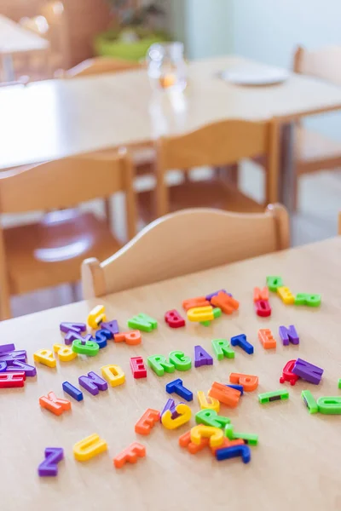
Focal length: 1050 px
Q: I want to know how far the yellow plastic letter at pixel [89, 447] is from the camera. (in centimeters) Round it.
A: Approx. 107 cm
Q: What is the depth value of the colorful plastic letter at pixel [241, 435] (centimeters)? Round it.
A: Approx. 108 cm
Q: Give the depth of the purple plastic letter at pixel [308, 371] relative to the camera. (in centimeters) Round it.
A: Approx. 114 cm
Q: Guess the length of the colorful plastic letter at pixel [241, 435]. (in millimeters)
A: Approx. 35 mm
